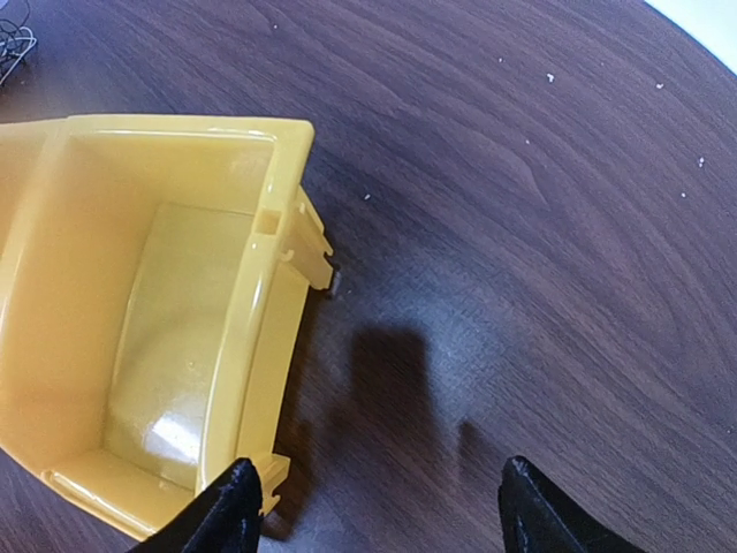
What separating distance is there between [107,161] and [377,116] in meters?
0.138

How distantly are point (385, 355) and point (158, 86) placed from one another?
23.1 centimetres

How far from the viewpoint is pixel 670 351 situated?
0.158m

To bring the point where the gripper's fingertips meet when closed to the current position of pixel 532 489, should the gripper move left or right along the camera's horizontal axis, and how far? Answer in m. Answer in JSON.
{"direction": "right", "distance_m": 0.033}

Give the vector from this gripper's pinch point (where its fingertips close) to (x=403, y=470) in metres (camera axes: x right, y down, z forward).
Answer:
(0.011, 0.033, 0.066)

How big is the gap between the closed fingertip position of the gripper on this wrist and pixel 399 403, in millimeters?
74

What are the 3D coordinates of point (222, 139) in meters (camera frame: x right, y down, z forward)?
(-0.050, -0.044, 0.117)

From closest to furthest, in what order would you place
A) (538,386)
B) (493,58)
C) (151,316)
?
(538,386) < (151,316) < (493,58)

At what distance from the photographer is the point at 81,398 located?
6.02 inches

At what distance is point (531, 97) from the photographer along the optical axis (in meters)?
0.196

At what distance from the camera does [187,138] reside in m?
0.119

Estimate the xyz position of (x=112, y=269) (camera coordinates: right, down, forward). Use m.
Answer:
(-0.133, -0.003, 0.169)

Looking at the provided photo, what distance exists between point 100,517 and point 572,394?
0.220 m

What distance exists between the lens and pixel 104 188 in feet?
0.493

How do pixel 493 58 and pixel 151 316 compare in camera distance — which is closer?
pixel 151 316

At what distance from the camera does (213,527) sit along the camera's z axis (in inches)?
2.44

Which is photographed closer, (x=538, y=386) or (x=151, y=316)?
(x=538, y=386)

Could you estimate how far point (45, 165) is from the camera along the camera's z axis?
0.121 meters

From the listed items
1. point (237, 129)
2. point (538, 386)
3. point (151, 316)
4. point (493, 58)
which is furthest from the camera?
point (493, 58)

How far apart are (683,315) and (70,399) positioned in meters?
0.316

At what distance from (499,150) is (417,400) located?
13.0 cm

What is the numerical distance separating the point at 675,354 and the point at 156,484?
0.273 m

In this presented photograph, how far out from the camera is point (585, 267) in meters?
0.172

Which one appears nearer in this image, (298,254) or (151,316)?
(298,254)

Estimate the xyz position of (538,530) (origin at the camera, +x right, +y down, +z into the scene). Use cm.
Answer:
(3.5, 5.5, 6.6)

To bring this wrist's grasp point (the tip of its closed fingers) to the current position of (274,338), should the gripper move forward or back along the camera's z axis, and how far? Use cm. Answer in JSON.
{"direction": "forward", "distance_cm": 5.7}

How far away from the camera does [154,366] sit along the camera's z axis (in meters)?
0.177
